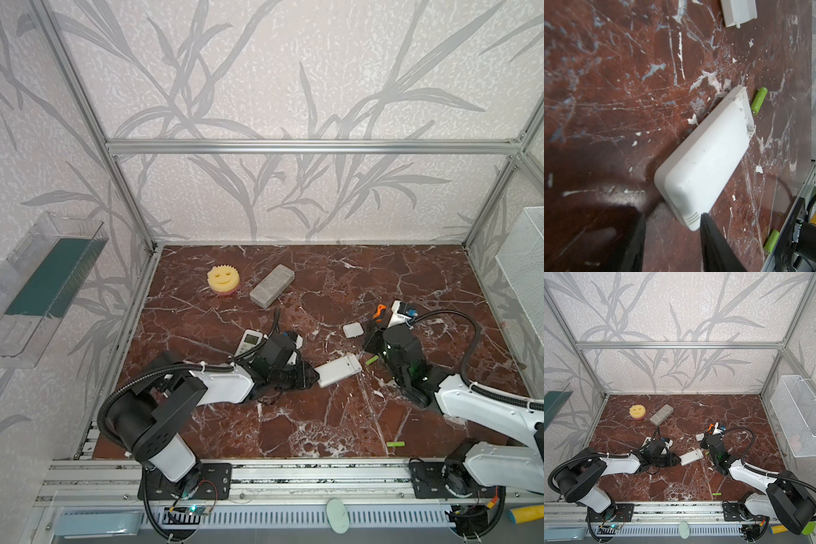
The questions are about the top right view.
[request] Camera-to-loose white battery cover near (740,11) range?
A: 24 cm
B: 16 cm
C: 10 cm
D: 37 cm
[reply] B
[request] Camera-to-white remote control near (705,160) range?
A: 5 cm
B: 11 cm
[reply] B
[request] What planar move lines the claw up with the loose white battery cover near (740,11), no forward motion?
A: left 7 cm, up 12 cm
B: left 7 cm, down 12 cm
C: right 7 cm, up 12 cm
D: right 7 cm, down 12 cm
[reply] C
